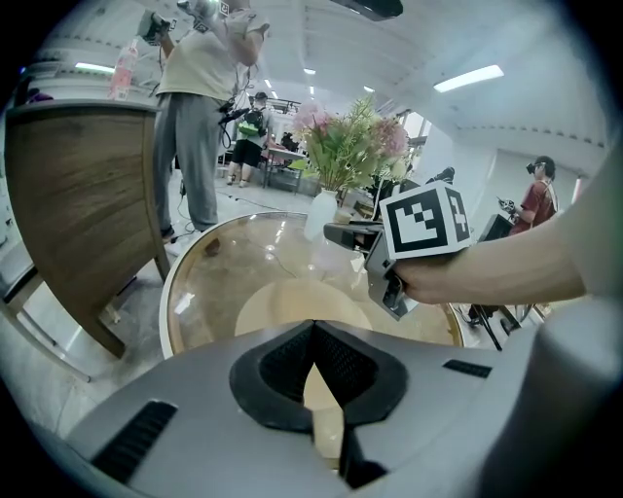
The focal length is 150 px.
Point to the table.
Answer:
[218, 283]

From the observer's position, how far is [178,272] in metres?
0.173

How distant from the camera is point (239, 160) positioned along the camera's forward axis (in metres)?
2.100

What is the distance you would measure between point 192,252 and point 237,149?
2.587 m

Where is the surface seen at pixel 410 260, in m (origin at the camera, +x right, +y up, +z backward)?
(0.108, -0.013, -0.143)

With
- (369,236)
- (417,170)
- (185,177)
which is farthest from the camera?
(417,170)

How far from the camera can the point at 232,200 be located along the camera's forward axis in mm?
1649

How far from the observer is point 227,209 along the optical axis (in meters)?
1.405

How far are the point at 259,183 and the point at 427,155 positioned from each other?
14.708 feet

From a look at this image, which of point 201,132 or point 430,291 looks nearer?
point 430,291

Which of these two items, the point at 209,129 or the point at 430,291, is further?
the point at 209,129

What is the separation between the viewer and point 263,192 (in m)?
2.319

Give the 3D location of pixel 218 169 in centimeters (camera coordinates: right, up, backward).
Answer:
(-185.7, 158.0, -245.6)

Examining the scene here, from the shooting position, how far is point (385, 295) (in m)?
0.180

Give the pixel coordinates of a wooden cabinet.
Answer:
(87, 195)

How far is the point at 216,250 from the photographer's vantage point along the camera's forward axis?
286 mm

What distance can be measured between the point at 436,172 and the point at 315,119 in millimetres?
4504

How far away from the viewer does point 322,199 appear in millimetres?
310

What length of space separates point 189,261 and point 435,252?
0.333 meters
